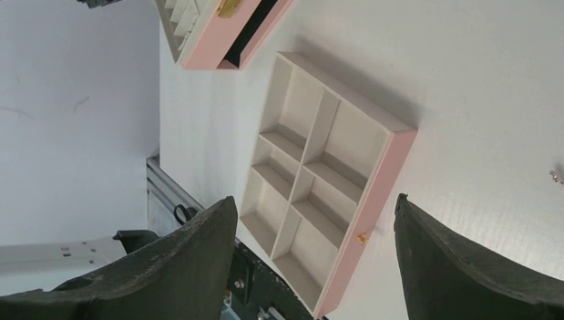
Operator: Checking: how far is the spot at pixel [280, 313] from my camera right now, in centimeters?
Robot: 49.9 centimeters
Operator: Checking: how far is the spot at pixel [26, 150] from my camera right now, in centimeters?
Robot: 70.8 centimeters
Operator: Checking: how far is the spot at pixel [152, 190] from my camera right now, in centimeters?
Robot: 83.3 centimeters
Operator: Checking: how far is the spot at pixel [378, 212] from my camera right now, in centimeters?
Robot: 34.1 centimeters
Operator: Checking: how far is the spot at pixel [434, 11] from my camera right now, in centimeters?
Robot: 27.7 centimeters
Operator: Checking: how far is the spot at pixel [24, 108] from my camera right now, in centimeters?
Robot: 68.3 centimeters
